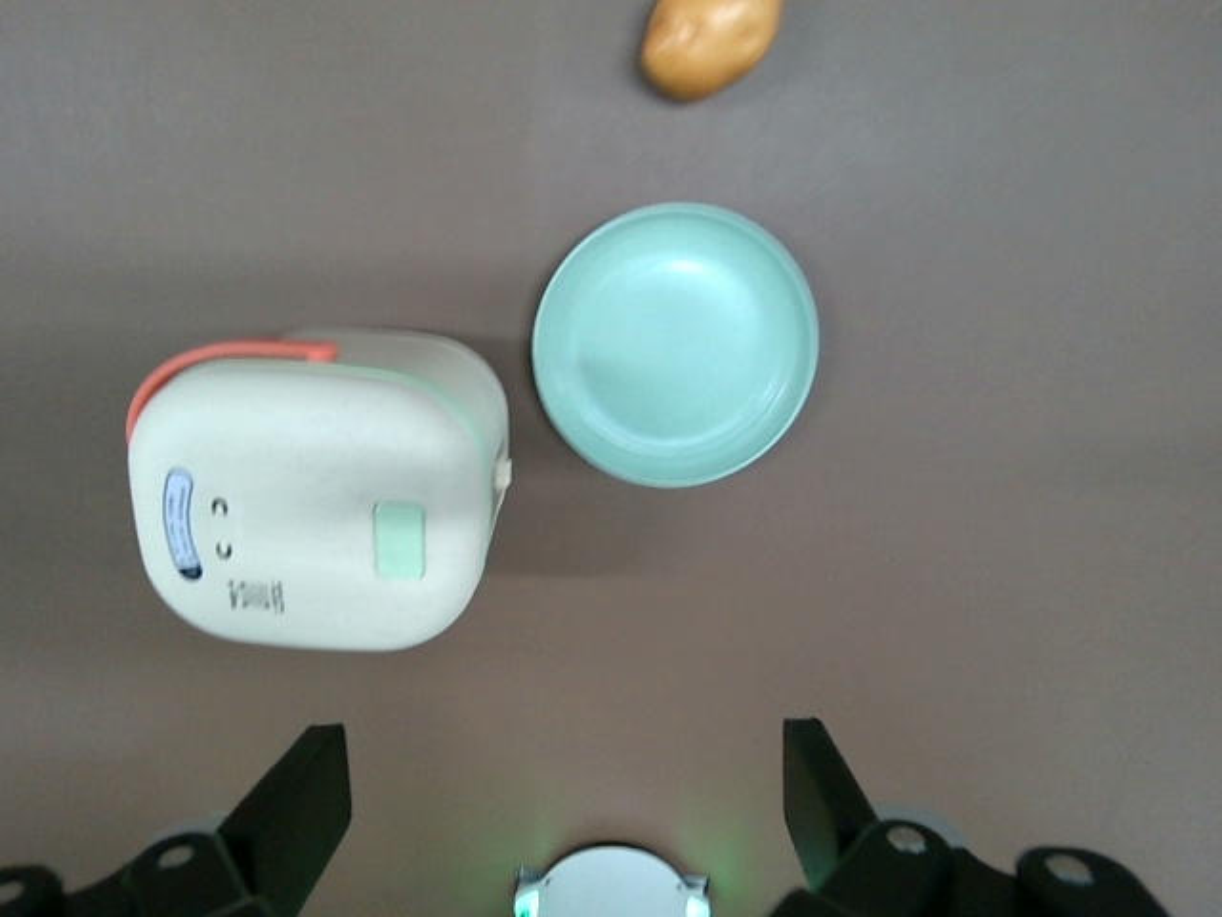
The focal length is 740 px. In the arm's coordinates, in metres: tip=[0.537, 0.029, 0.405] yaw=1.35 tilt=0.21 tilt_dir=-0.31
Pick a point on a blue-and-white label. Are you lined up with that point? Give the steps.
Blue-and-white label: pixel (178, 526)
Going straight down, the gripper lands at: (616, 347)
Offset right in the image ~ -0.228 m
Offset up in the image ~ -0.053 m
Image right, in the arm's axes = (cos(yaw), sin(yaw)) = (cos(1.35), sin(1.35)) = (0.219, 0.976)
Image up, in the arm's axes = (-sin(yaw), cos(yaw)) = (-0.976, 0.219)
Move = offset right * image right + offset up * image up = -0.228 * (0.219, 0.976) + (-0.053) * (-0.976, 0.219) = (0.002, -0.234) m
Target = tip + move = (0.537, 0.029) + (0.002, -0.234) = (0.539, -0.205) m
Distance to move = sqrt(0.002**2 + (-0.234)**2) = 0.234 m
Lined up (within 0.02 m)? 0.234 >= 0.02, so no
